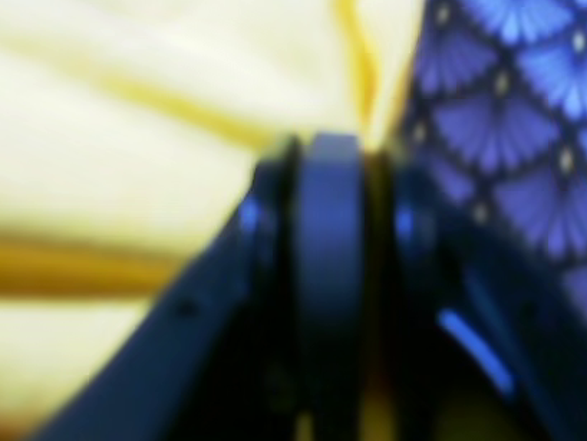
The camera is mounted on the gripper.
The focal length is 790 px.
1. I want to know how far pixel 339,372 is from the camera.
Around 9.3 cm.
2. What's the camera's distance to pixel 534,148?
It's about 20.3 cm away.
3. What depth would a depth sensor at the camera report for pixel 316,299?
Pixel 316,299 sits about 8.9 cm away.
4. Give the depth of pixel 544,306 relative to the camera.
Maybe 7.9 cm.
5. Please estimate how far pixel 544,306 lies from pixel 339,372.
Roughly 2.6 cm in a straight line.
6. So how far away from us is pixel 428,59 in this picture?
Maybe 21.7 cm.
